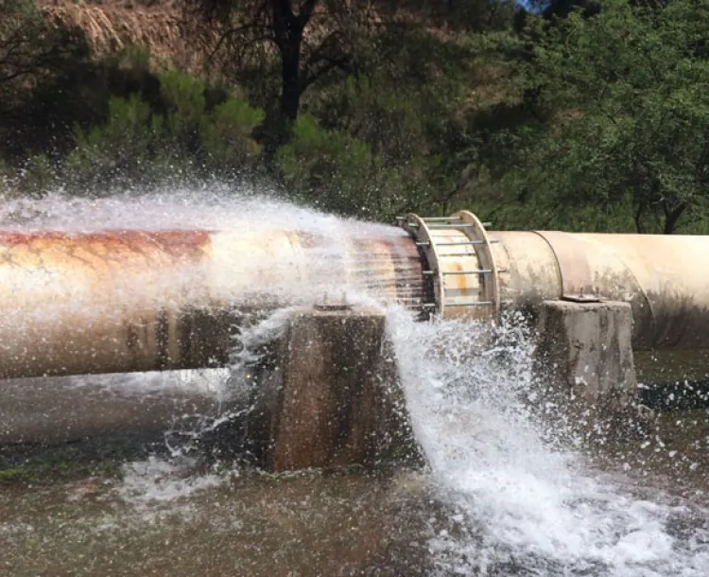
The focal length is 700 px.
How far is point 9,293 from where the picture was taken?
325cm

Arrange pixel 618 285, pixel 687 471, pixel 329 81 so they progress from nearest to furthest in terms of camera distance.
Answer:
pixel 687 471 → pixel 618 285 → pixel 329 81

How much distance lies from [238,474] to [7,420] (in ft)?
5.45

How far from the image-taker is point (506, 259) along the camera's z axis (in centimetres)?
421

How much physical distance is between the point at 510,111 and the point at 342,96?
11.9 ft

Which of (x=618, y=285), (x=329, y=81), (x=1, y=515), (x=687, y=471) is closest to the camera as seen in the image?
(x=1, y=515)

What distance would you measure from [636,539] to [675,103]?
550cm

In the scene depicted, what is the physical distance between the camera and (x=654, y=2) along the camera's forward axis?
35.8 feet

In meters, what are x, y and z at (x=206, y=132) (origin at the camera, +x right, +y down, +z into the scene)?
(-1.71, -1.79, 8.12)

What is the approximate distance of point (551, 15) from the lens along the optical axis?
15531 mm

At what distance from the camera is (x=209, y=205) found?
187 inches

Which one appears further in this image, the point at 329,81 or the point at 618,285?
the point at 329,81

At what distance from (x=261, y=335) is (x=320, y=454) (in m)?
0.67

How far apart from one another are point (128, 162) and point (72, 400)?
3.82 meters

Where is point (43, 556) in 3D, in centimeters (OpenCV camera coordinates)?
(-120, 103, 271)

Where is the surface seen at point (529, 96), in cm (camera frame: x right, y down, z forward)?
(300, -329, 1205)

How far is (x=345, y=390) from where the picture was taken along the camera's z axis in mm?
3533

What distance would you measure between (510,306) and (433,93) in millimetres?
7586

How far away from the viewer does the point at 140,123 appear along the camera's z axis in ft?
26.6

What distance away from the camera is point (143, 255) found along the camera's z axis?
3.52 meters

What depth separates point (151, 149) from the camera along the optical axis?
7.92 meters

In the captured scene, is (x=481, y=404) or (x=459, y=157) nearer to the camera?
(x=481, y=404)

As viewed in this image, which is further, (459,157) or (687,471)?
(459,157)
